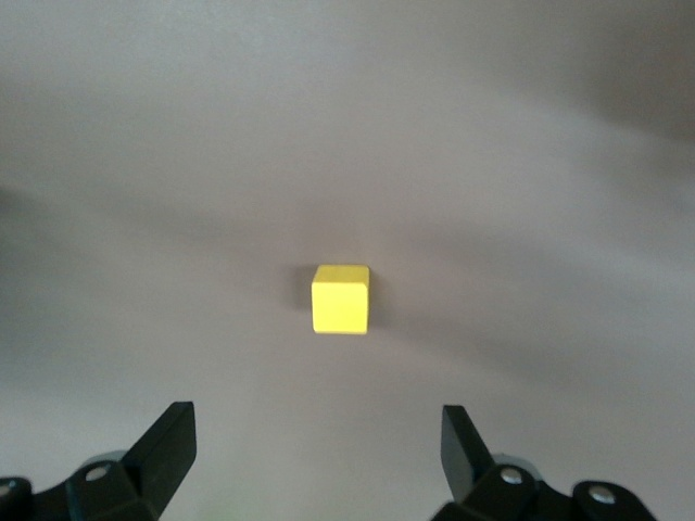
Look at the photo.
[request] Does the block at column 341, row 299 fit in 0.1 metres of space side to side? Return a boolean.
[reply] true
[request] What's the depth of the block at column 341, row 299 in this frame?
[reply] Approximately 0.372 metres.
